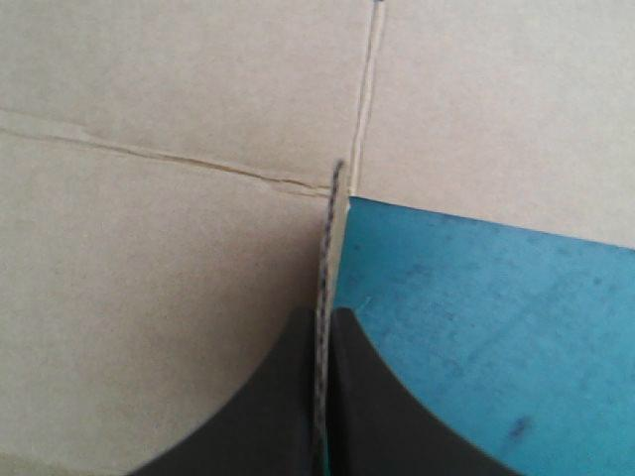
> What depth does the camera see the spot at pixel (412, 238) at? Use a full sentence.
The spot at pixel (412, 238) is at a depth of 16.9 centimeters.
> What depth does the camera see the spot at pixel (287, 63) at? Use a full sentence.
The spot at pixel (287, 63) is at a depth of 16.0 centimeters.
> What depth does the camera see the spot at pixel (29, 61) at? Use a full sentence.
The spot at pixel (29, 61) is at a depth of 16.2 centimeters.
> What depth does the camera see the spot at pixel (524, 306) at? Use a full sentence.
The spot at pixel (524, 306) is at a depth of 17.1 centimeters.
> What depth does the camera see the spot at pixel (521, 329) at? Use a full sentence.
The spot at pixel (521, 329) is at a depth of 17.3 centimeters.
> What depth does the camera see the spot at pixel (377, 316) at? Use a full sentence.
The spot at pixel (377, 316) is at a depth of 17.4 centimeters.
